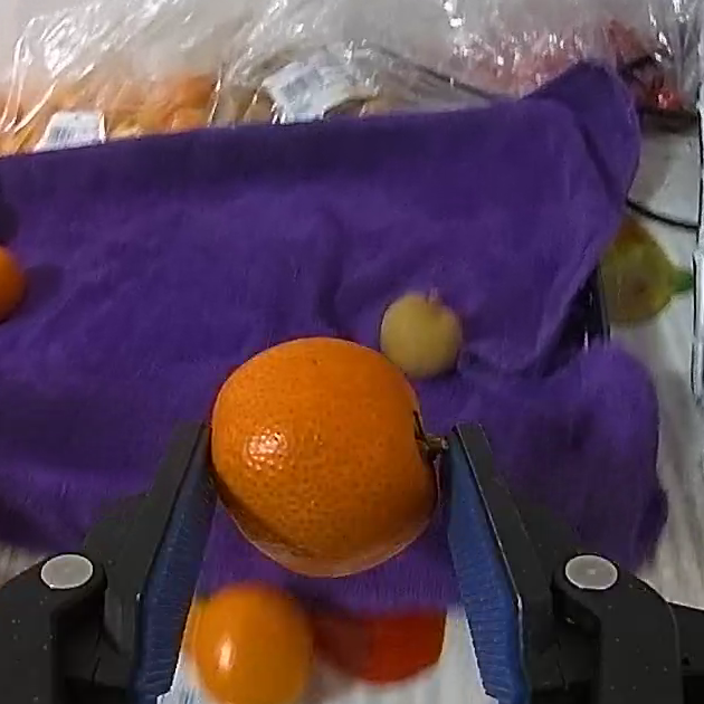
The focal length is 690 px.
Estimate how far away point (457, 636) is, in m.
0.17
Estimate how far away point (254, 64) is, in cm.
37.6
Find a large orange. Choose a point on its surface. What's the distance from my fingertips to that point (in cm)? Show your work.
Where the fingertips would meet: at (334, 455), depth ≈ 12.9 cm
Large orange: at (324, 476), depth ≈ 10.1 cm
Ahead = object depth − fingertip depth = 10.1 − 12.9 = -2.8 cm
Right of the fingertips ≈ -0.2 cm
Down from the fingertips ≈ -0.4 cm
Straight-line distance = √(ahead² + right² + down²) = √((-2.8)² + (-0.2)² + (-0.4)²) = 2.8 cm
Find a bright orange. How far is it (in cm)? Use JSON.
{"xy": [256, 638], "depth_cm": 15.2}
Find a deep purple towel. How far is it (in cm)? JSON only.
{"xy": [181, 255], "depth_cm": 32.1}
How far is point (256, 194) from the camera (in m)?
0.34
